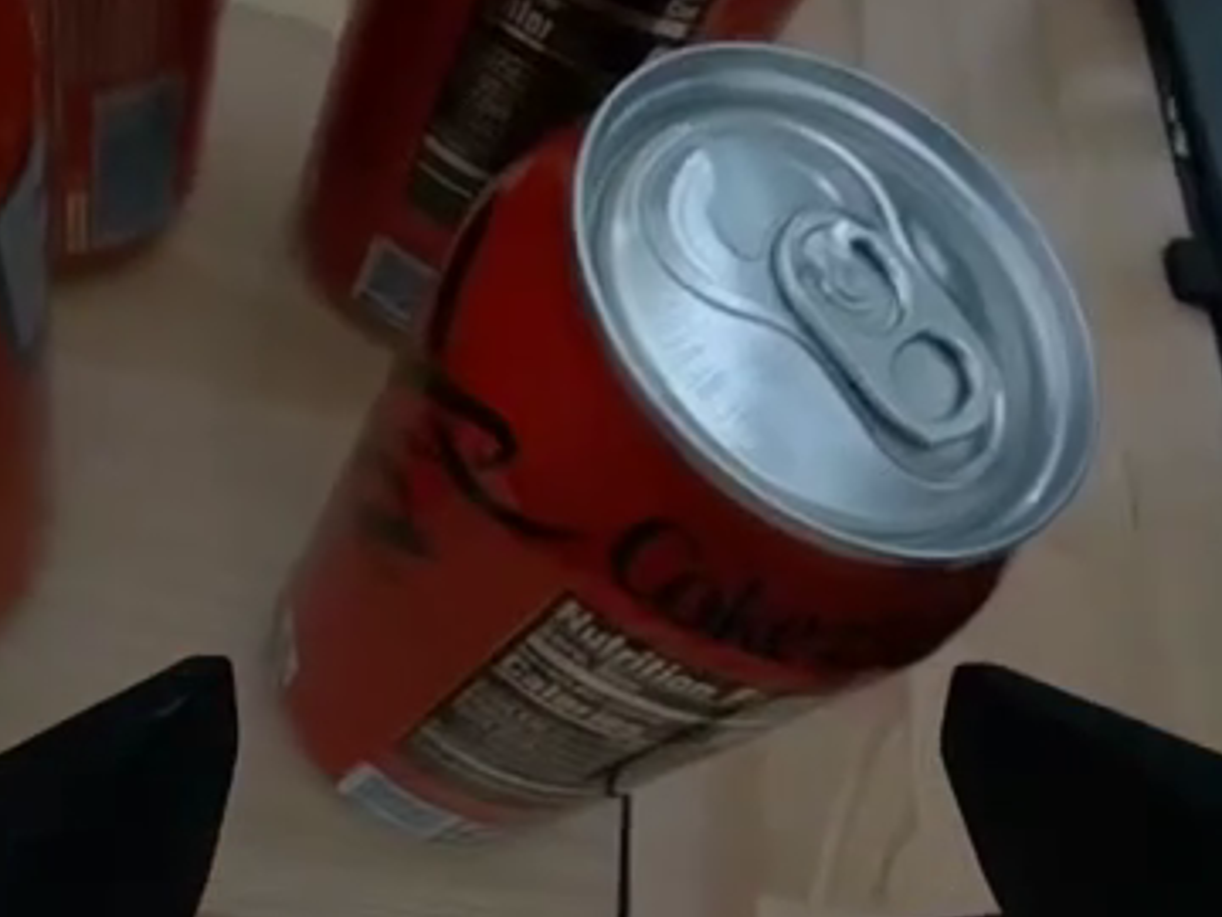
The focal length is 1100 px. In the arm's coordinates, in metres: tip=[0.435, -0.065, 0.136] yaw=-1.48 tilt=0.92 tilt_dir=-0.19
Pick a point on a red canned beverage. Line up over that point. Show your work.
Red canned beverage: pixel (724, 446)
Going straight down, the gripper lands at: (387, 894)
Error right in the image ≈ -0.003 m
Error up in the image ≈ 0.012 m
Image right, in the arm's axes = (cos(yaw), sin(yaw)) = (cos(-1.48), sin(-1.48)) = (0.091, -0.996)
Image up, in the arm's axes = (-sin(yaw), cos(yaw)) = (0.996, 0.091)
Move = error right × image right + error up × image up = -0.003 × (0.091, -0.996) + 0.012 × (0.996, 0.091) = (0.012, 0.004) m
Goal = tip + move = (0.435, -0.065) + (0.012, 0.004) = (0.447, -0.061) m
Distance to move = √(0.012² + 0.004²) = 0.013 m
Already lined up (within 0.02 m)? 0.013 < 0.02, so yes
